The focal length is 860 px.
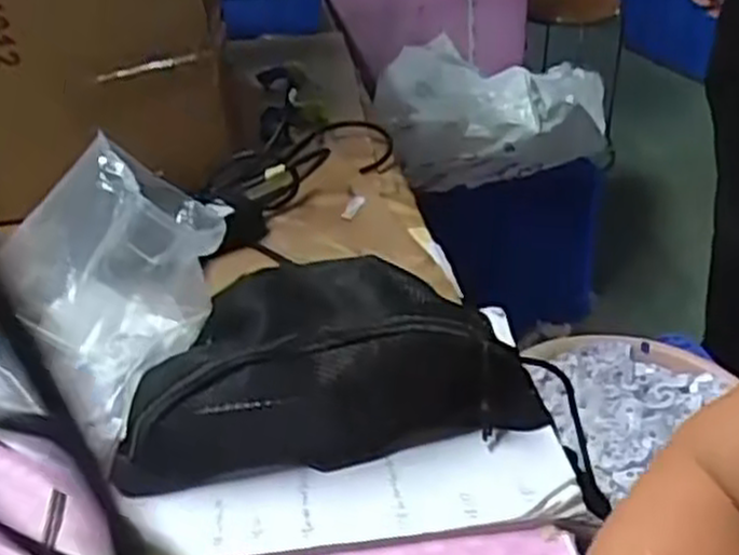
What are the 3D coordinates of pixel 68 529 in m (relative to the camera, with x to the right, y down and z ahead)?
(-0.191, 0.160, 0.544)

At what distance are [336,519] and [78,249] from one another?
290mm

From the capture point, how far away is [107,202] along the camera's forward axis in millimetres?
657

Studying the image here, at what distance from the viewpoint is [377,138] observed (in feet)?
3.413

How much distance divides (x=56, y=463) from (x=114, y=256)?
14.6 cm

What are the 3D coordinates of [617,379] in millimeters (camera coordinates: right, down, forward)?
(310, 127, 1075)

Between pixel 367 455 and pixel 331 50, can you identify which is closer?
pixel 367 455

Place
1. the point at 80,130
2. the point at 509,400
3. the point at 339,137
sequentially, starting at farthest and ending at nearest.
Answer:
the point at 339,137, the point at 80,130, the point at 509,400

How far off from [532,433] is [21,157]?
618mm

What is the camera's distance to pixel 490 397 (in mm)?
572

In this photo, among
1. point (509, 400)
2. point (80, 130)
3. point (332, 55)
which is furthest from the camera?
point (332, 55)

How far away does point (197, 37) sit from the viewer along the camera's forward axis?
0.899 m

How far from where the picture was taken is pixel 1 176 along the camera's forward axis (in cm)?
91.5

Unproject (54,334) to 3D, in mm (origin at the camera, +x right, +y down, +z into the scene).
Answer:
(-239, 43, 651)

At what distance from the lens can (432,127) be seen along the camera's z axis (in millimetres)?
1710

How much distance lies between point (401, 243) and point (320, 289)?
238 millimetres

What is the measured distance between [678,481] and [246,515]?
279 millimetres

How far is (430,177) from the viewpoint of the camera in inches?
73.71

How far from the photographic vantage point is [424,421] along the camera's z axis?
567 millimetres

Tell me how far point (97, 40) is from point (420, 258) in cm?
42.8

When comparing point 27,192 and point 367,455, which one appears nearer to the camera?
point 367,455

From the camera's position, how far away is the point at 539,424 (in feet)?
1.928
